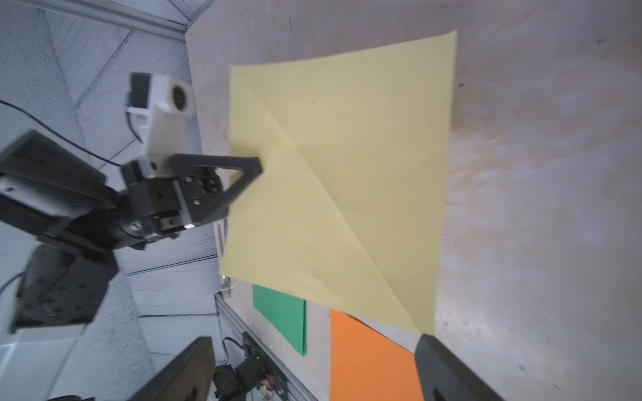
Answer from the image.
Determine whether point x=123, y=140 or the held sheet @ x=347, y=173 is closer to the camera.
It looks like the held sheet @ x=347, y=173 is nearer.
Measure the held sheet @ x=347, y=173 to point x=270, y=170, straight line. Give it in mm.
About 71 mm.
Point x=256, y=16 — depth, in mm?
It's about 351 mm away.
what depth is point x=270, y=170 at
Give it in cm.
About 19.8 cm.
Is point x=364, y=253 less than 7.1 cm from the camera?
No
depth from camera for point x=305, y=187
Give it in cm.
18.7 cm, roughly.
